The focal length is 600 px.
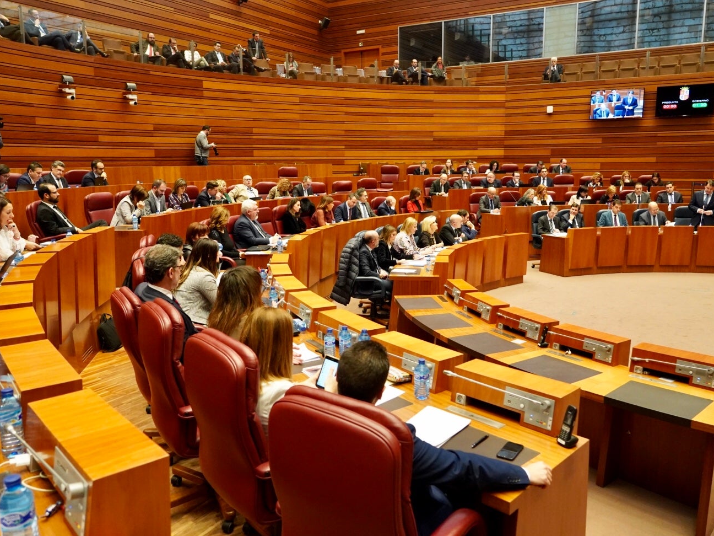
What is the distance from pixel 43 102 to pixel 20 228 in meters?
3.70

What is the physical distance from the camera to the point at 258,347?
199 cm

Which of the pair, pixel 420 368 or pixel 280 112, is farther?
pixel 280 112

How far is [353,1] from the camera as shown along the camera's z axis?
54.5ft

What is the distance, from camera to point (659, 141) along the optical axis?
13.3 meters

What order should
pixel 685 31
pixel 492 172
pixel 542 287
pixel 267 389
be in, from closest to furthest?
1. pixel 267 389
2. pixel 542 287
3. pixel 492 172
4. pixel 685 31

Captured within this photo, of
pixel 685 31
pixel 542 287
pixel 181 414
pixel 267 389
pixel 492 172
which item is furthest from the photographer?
pixel 685 31

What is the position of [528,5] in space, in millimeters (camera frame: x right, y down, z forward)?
(4229, -6470, 14911)

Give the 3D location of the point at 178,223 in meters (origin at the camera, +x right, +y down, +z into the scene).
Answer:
(-1.90, -0.47, 6.39)

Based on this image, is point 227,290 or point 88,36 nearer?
point 227,290

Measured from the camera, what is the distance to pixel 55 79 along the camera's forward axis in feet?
29.3

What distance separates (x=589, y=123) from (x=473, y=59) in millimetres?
3560

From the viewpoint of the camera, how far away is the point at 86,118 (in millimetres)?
9450

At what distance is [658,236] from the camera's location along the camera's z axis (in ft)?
28.6

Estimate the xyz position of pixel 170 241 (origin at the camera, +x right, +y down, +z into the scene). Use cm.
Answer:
(-133, -19, 427)

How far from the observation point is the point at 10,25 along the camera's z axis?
330 inches

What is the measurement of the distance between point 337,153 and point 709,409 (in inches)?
452

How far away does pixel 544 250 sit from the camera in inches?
344

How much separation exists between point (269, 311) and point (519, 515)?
0.99 meters

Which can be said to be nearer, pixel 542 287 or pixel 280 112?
pixel 542 287

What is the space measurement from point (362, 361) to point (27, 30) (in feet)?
30.1

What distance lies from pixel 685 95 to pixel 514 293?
323 inches

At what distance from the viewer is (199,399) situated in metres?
1.89
